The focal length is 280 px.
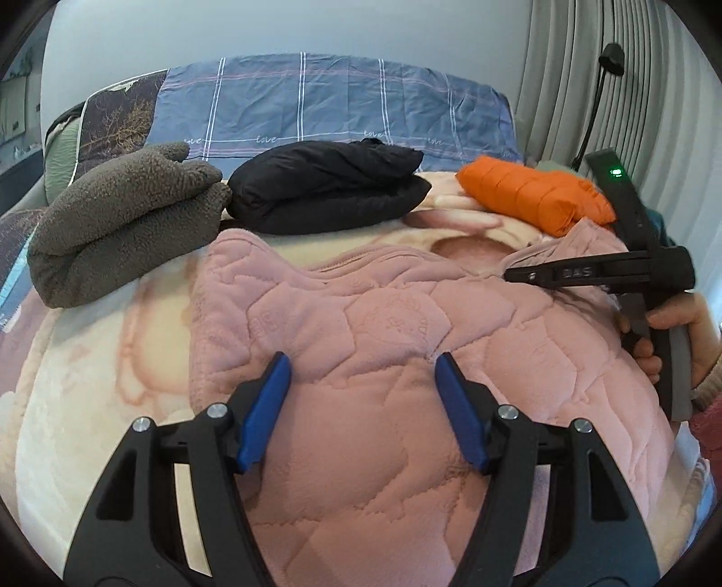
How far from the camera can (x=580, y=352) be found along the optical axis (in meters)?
0.131

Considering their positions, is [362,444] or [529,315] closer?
[362,444]

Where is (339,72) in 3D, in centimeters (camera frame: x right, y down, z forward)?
(-8.4, -82.1, 81.9)

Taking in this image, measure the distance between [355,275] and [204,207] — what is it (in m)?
0.184

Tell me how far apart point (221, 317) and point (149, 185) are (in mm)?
177

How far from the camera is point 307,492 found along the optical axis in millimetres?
75

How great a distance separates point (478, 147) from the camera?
100.2 centimetres

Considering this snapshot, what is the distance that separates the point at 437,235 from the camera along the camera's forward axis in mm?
332

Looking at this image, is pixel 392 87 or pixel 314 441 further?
pixel 392 87

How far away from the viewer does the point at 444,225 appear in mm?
357

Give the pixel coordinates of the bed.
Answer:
(90, 361)

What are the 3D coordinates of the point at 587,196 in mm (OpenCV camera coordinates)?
(429, -174, 375)

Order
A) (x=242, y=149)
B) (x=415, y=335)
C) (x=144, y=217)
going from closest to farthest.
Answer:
(x=415, y=335) → (x=144, y=217) → (x=242, y=149)

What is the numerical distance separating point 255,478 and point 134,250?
252 millimetres

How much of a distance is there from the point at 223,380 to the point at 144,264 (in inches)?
8.16

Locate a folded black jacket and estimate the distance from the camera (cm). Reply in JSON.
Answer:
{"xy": [330, 185], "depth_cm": 29.0}

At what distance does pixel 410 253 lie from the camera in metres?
0.205

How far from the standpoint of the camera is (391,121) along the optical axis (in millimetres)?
901

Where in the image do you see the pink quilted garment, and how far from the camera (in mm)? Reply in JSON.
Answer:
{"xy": [361, 316], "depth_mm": 146}

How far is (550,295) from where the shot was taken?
0.186 meters
